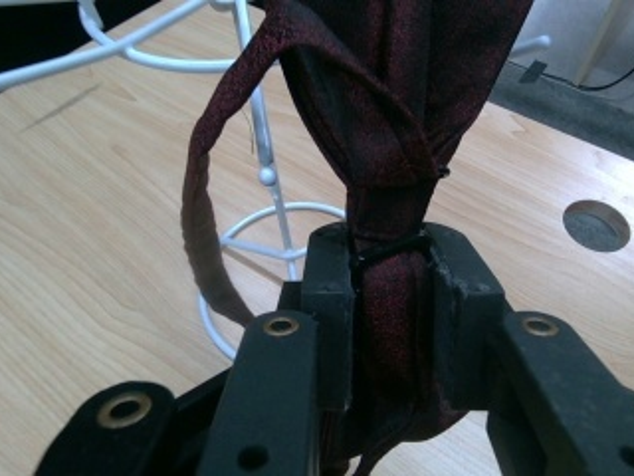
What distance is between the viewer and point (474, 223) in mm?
326

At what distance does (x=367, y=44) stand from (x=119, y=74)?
46.7 centimetres

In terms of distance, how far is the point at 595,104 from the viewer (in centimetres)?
130.8

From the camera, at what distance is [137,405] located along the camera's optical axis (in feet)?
0.204

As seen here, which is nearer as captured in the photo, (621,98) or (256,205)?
(256,205)

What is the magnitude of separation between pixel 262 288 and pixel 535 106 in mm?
1341

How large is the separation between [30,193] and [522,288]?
1.325 feet

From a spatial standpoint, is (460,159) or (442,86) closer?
(442,86)

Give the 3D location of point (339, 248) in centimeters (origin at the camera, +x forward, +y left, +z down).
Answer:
(9.3, -0.5, 0.2)

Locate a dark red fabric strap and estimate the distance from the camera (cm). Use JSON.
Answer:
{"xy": [381, 119], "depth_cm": 8.0}

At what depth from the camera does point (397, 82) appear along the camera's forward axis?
0.076m

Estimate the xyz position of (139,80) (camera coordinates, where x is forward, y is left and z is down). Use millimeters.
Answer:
(458, 182, -163)

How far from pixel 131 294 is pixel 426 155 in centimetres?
28.8

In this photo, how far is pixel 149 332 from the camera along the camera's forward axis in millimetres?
301

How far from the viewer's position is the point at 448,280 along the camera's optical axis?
79 millimetres

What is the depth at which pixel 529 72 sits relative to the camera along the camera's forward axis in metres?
1.427

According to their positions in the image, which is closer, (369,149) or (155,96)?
(369,149)

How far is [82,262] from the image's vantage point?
33.9 cm
